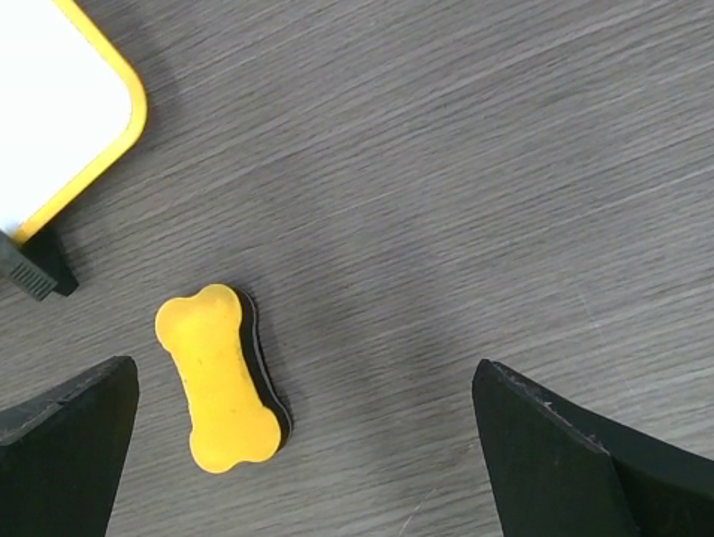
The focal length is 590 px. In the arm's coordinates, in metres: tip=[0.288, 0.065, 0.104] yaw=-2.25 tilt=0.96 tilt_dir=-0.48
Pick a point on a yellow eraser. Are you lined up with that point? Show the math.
Yellow eraser: pixel (206, 329)
Where the gripper would land if it went straight down: (366, 363)
Error right in the picture ≈ -0.060 m
Error up in the picture ≈ 0.013 m
Picture right, in the arm's axes = (cos(yaw), sin(yaw)) = (cos(-2.25), sin(-2.25)) = (-0.628, -0.778)
Picture up, in the arm's axes = (-sin(yaw), cos(yaw)) = (0.778, -0.628)
Move = error right × picture right + error up × picture up = -0.060 × (-0.628, -0.778) + 0.013 × (0.778, -0.628) = (0.048, 0.039) m
New position = tip + move = (0.288, 0.065) + (0.048, 0.039) = (0.336, 0.104) m
Length of the move = √(0.048² + 0.039²) = 0.062 m
Lined up (within 0.02 m)? 0.062 ≥ 0.02, so no
